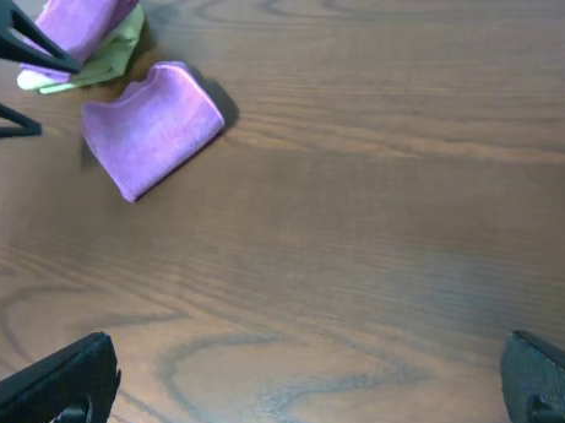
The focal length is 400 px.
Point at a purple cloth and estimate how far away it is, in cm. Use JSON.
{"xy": [147, 130], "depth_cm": 42.3}
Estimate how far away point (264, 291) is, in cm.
32.6
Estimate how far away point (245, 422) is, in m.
0.278
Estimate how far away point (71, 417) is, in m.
0.085
